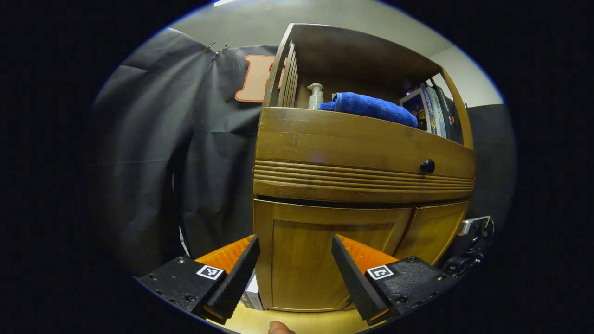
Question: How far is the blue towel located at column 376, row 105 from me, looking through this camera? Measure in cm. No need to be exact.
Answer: Looking through the camera, the blue towel located at column 376, row 105 is about 22 cm away.

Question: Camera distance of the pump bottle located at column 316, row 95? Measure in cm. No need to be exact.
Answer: The pump bottle located at column 316, row 95 lies at roughly 43 cm from the camera.

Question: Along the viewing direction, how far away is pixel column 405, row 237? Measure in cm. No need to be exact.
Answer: In this image, the depth of pixel column 405, row 237 is roughly 21 cm.

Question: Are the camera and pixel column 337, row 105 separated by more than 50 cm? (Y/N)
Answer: N.

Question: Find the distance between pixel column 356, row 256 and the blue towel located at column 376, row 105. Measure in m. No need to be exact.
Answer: Pixel column 356, row 256 and the blue towel located at column 376, row 105 sit about 0.26 m from each other.

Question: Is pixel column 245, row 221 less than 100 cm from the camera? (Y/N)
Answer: Y.

